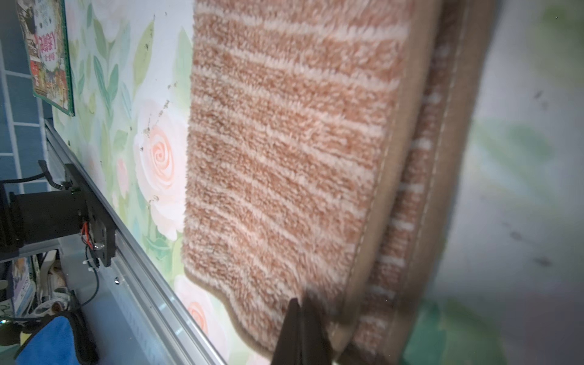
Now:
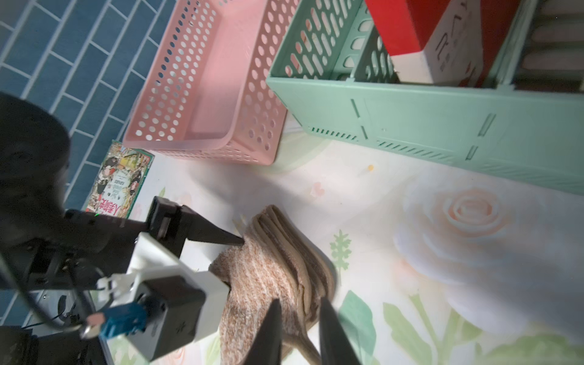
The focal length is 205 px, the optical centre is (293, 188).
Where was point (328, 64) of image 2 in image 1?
out of view
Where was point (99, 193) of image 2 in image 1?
[33, 33]
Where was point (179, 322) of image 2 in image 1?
moved
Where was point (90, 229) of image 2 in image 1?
moved
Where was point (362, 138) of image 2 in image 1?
out of view
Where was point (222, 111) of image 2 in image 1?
out of view
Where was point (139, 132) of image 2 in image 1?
out of view
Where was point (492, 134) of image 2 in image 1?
out of view
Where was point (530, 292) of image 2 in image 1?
out of view
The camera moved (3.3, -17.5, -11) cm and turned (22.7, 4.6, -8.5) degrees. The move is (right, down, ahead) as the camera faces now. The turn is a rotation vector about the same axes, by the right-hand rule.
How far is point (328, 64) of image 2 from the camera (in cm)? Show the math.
Match in image 1: out of view, so can't triangulate
Depth by eye ≈ 24.6 cm
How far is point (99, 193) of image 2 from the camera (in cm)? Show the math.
Match in image 1: (33, 33)
Lens distortion: small, but non-square pixels can throw off triangulation
Depth by eye ≈ 50.7 cm
